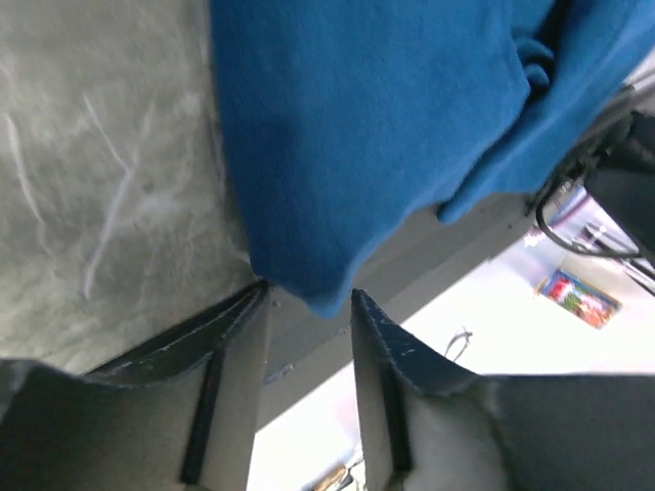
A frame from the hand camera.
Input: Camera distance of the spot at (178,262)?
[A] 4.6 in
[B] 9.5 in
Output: [A] 4.6 in
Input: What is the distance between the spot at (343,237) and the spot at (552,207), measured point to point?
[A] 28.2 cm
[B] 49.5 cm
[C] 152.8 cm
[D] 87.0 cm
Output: [A] 28.2 cm
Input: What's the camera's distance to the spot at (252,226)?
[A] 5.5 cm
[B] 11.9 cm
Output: [B] 11.9 cm
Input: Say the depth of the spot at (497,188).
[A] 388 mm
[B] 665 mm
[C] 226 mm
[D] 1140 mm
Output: [C] 226 mm
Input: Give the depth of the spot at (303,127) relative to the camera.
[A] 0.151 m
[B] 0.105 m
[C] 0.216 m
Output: [B] 0.105 m
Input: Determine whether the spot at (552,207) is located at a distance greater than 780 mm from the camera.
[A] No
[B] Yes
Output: [A] No
